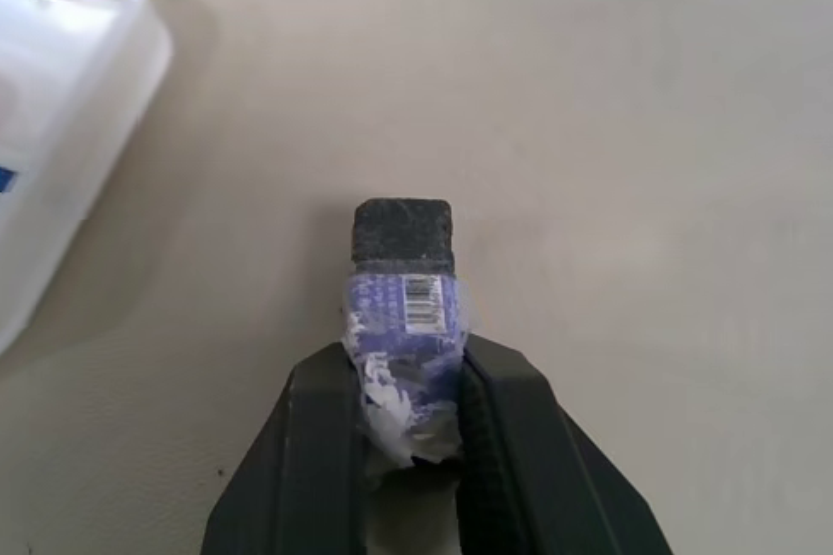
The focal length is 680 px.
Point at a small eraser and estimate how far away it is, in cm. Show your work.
Position in the image: (402, 303)
Edge pixels: (344, 333), (465, 333)
Size in the image = 465 - 344 = 121 px
True size: about 1.6 cm
Depth = focal length * true size / size in the image = 680 * 1.6 / 121 = 9.0 cm
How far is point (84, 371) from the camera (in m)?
0.108
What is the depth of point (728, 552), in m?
0.095
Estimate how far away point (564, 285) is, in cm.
11.6
